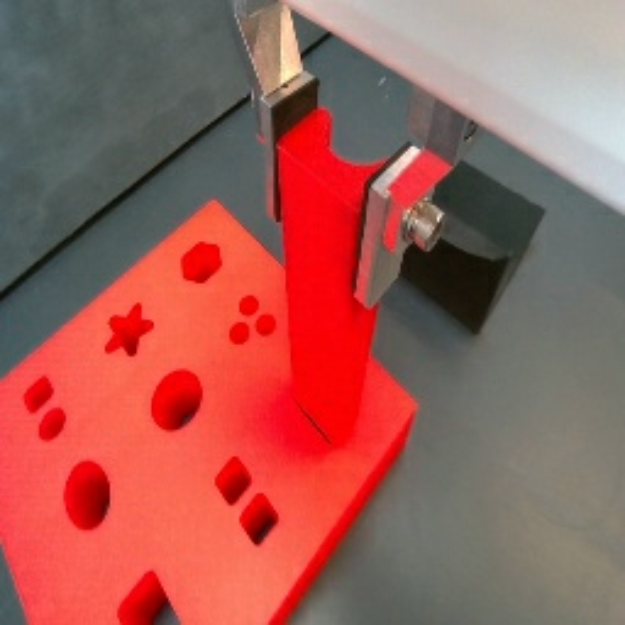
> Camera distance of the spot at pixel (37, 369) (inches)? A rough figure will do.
approx. 11 in
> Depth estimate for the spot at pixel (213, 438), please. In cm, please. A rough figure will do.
approx. 25 cm
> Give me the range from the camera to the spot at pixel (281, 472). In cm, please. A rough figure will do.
approx. 24 cm
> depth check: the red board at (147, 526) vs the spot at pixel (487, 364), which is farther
the spot at pixel (487, 364)
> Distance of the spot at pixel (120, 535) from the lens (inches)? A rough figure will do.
approx. 9 in
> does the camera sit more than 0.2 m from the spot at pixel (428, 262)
yep
